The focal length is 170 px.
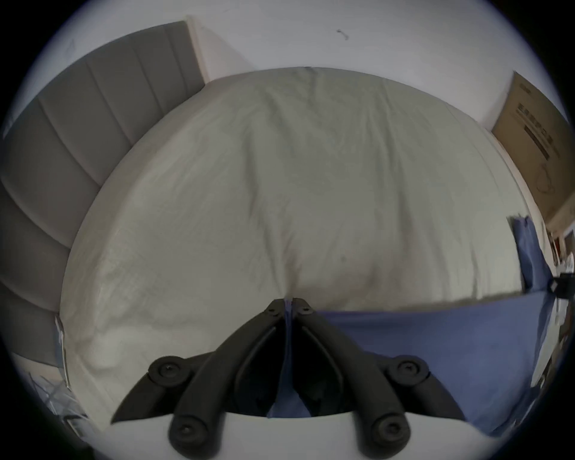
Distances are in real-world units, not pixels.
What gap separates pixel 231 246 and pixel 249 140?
0.148 m

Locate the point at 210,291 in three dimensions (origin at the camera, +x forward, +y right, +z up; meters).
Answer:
(0.117, -0.059, -0.047)

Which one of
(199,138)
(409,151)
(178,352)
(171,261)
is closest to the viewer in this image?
(178,352)

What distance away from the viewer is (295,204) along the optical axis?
0.146m

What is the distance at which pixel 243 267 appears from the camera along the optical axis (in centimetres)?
12.4

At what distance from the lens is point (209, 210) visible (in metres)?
0.152

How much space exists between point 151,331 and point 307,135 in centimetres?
27.2

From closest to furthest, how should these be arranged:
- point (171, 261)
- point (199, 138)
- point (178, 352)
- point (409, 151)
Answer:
point (178, 352) < point (171, 261) < point (409, 151) < point (199, 138)

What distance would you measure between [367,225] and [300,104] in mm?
249

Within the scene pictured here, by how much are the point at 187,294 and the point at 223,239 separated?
5.5 centimetres

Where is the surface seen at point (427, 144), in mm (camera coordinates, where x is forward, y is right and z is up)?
(187, 221, 137)

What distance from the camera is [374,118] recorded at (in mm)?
218

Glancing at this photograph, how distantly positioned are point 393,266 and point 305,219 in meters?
0.082

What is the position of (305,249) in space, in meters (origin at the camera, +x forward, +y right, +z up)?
(0.127, 0.014, -0.014)

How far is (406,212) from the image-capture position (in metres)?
0.134

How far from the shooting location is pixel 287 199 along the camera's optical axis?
14.9 cm

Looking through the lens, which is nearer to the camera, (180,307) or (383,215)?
(180,307)

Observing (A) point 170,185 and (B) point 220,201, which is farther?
(A) point 170,185

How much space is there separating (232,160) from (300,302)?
16.9cm

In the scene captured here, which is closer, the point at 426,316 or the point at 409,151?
the point at 426,316

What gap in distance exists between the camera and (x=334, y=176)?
0.159 metres

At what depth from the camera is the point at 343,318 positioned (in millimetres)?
105

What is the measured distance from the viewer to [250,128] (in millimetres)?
217
